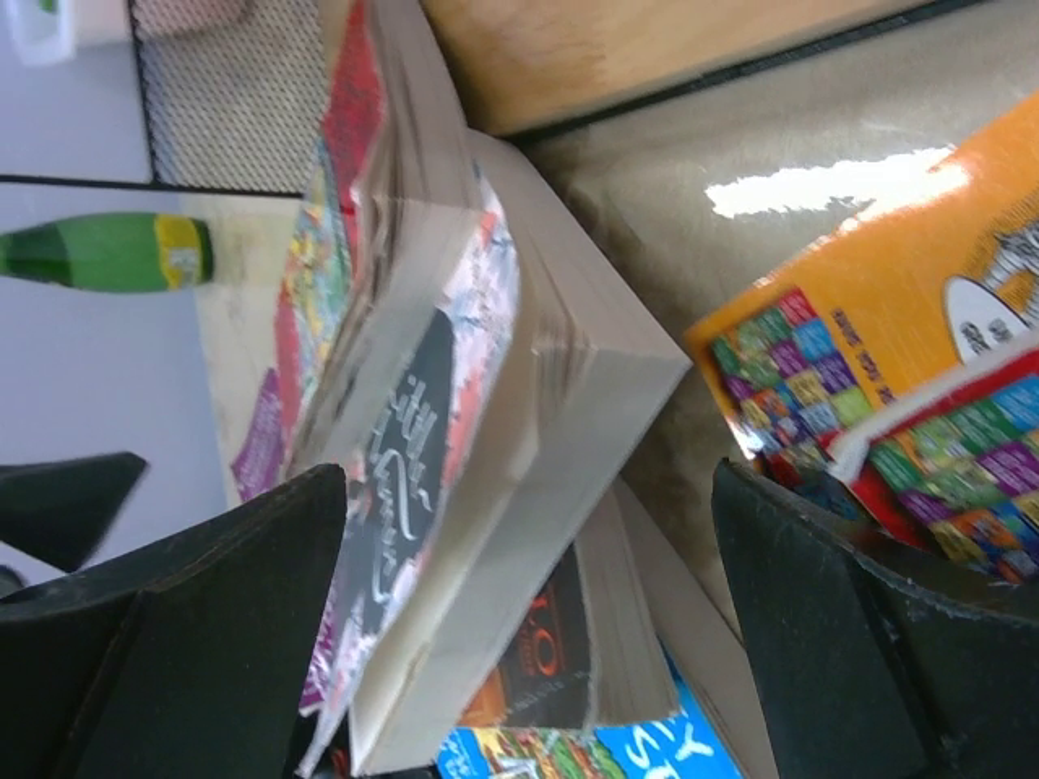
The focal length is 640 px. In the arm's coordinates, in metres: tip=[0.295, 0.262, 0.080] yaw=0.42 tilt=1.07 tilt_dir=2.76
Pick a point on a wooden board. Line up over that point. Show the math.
Wooden board: pixel (531, 64)
Going straight down, the gripper lands at: (526, 476)
Offset right in the picture: about -0.056 m
Offset up in the picture: about 0.110 m
Picture right, in the arm's axes = (cos(yaw), sin(yaw)) = (cos(0.42), sin(0.42)) = (0.913, 0.408)
Picture up, in the arm's axes = (-sin(yaw), cos(yaw)) = (-0.408, 0.913)
Move = offset right * picture right + offset up * picture up = -0.056 * (0.913, 0.408) + 0.110 * (-0.408, 0.913) = (-0.096, 0.078) m
New position = tip + move = (0.295, 0.262) + (-0.096, 0.078) = (0.199, 0.340) m
Length of the move = sqrt((-0.096)^2 + 0.078^2) = 0.124 m
Lined up to begin with (within 0.02 m)? 0.124 >= 0.02, so no
